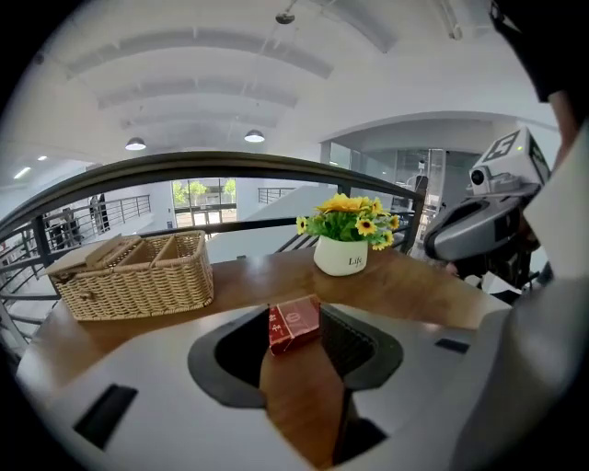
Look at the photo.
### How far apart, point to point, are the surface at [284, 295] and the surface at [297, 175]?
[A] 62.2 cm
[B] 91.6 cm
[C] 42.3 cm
C

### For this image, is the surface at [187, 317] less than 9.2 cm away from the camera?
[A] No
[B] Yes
A

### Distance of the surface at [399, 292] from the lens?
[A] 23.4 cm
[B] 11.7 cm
A

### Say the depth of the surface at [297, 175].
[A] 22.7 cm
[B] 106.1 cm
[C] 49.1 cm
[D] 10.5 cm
C

